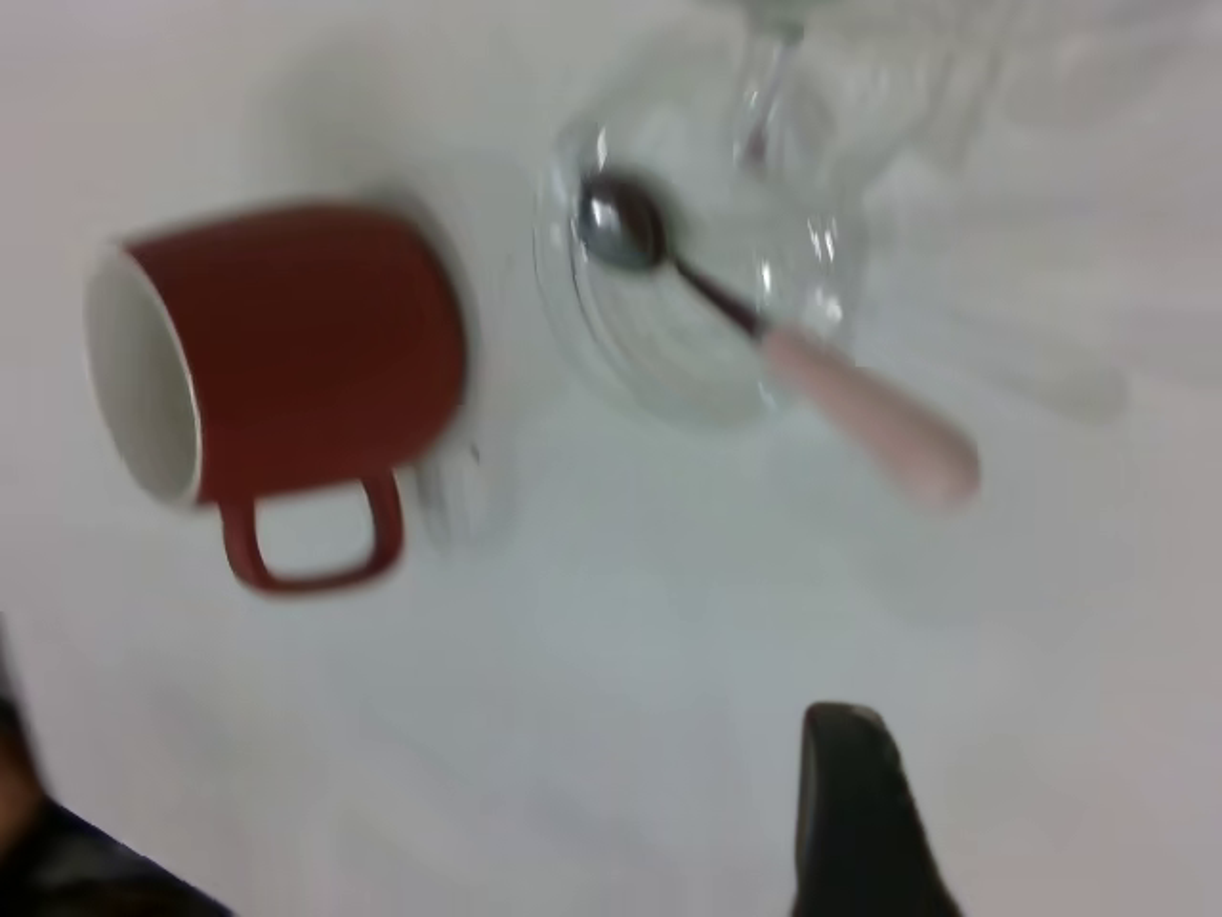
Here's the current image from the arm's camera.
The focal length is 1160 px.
**Question:** Should a rope on the red cup be pulled leftwards to centre it in the frame?
**Answer:** no

**Question:** Drag the handle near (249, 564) horizontally toward the nearest side edge of the frame. Which of its sides is at the front, left or right?
**Answer:** left

**Question:** For someone behind the camera facing the same way, is the red cup on their right-hand side?
**Answer:** no

**Question:** Which way should the gripper drift, right or left, to bump into the handle?
**Answer:** left

